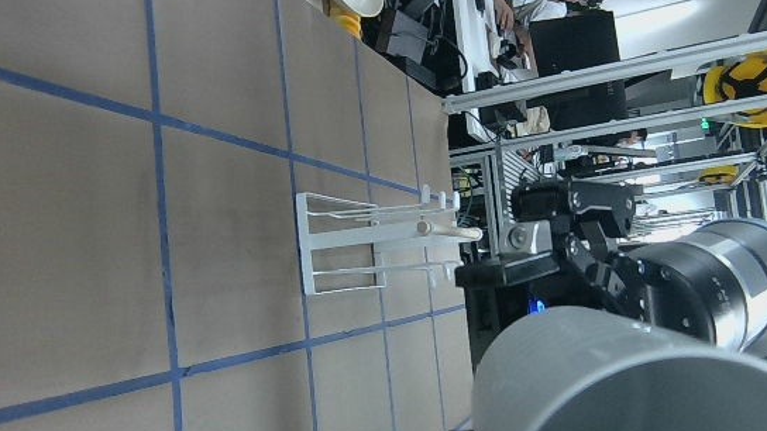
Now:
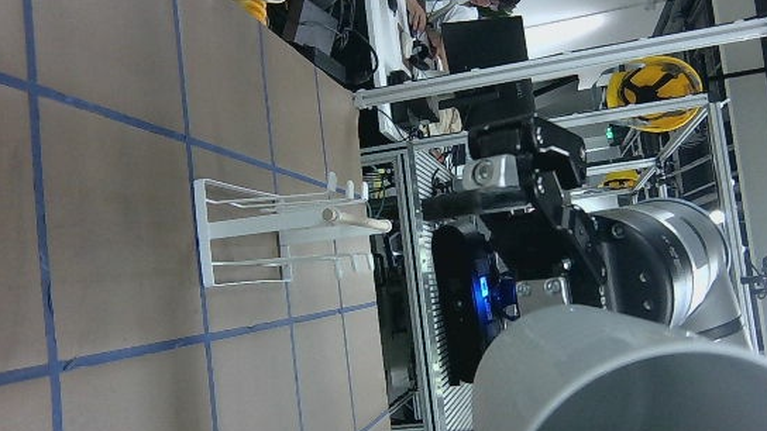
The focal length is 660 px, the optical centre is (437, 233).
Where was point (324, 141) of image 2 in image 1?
[416, 149]
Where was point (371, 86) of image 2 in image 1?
[460, 91]
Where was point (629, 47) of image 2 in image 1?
[728, 44]
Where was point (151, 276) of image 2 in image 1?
[258, 287]
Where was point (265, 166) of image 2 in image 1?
[361, 177]
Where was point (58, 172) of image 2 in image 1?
[178, 194]
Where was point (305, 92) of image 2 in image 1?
[397, 102]
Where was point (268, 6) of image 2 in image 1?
[362, 20]
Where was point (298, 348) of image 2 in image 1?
[391, 352]
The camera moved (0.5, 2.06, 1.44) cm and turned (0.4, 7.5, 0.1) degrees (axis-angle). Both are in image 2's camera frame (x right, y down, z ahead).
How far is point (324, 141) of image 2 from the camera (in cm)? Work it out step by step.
Same point in image 1: (416, 149)
Lens distortion: small
Corrected for the turn = (416, 149) rotated by (-0.4, -7.5, -0.1) degrees = (329, 153)
Shift in y = 153 − 141 = 12 px
Pixels from centre = 153 − 233 = -80 px
Depth = (focal length × move down − pixels from centre × move ahead) / shift = (660 × 2.06 − (-80) × 1.44) / 12 = (1359.6 − (-115.2)) / 12 = 1474.8 / 12 = 122.9 cm
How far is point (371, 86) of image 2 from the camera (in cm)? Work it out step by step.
Same point in image 1: (460, 91)
Lens distortion: small
Corrected for the turn = (460, 91) rotated by (-0.4, -7.5, -0.1) degrees = (373, 95)
Shift in y = 95 − 86 = 9 px, too small to triangulate
Depth ≈ 166.9 cm
